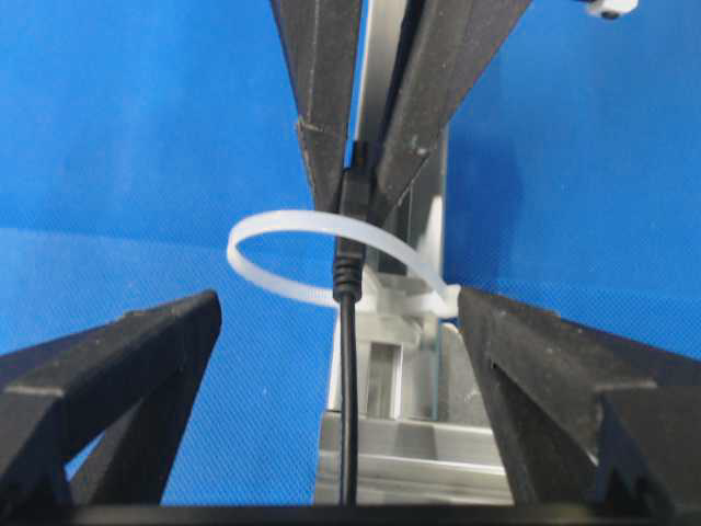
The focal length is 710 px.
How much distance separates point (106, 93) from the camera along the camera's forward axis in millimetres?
265

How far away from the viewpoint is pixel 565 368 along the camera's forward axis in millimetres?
95

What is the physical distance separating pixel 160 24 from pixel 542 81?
0.493 feet

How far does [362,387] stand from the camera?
0.191 metres

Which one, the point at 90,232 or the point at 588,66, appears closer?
the point at 90,232

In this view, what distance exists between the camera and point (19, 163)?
25.0 cm

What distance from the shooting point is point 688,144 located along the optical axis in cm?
25.9

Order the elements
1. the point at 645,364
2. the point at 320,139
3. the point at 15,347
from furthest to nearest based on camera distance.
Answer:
the point at 15,347, the point at 320,139, the point at 645,364

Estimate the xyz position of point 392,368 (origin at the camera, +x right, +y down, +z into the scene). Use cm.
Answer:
(1.3, 2.6, 19.4)

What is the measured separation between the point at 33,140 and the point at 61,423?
0.657 feet

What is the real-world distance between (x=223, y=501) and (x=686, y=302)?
0.520ft

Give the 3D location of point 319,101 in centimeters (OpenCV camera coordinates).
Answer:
(-0.5, -3.4, 14.2)

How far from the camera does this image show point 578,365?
9.4 cm

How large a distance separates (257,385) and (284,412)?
0.012 metres

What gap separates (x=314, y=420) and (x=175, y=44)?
157 mm

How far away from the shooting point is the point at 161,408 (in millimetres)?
128

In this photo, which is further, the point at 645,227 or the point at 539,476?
the point at 645,227

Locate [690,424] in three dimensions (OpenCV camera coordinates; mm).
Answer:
(37, 16, 77)

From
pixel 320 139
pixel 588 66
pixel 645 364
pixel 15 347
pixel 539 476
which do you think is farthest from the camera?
pixel 588 66

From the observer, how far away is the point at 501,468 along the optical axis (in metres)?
0.182

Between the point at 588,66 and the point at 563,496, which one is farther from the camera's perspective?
the point at 588,66

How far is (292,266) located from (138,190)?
62 millimetres

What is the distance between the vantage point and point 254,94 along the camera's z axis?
0.871ft
